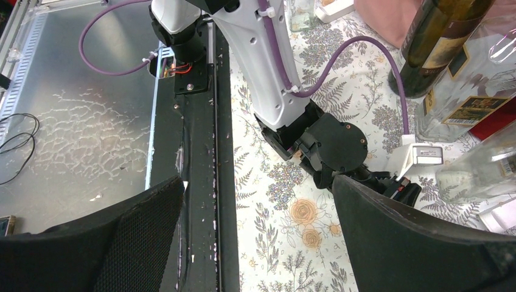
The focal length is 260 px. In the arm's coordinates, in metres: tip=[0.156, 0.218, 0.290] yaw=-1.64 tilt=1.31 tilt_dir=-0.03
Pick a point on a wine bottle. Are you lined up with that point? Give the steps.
Wine bottle: at (446, 18)
Going straight down, the gripper lands at: (285, 237)
Offset right in the image: about 0.217 m
Offset up in the image: about 0.234 m
Image right, in the arm's axes = (cos(yaw), sin(yaw)) = (cos(-1.64), sin(-1.64)) = (-0.069, -0.998)
Image up, in the arm's axes = (-sin(yaw), cos(yaw)) = (0.998, -0.069)
Move = offset right * image right + offset up * image up = 0.217 * (-0.069, -0.998) + 0.234 * (0.998, -0.069) = (0.219, -0.233) m
Target = tip + move = (0.156, 0.218) + (0.219, -0.233) = (0.375, -0.015) m
Length of the move = sqrt(0.219^2 + (-0.233)^2) = 0.320 m
Lined up (within 0.02 m)? 0.320 >= 0.02, so no
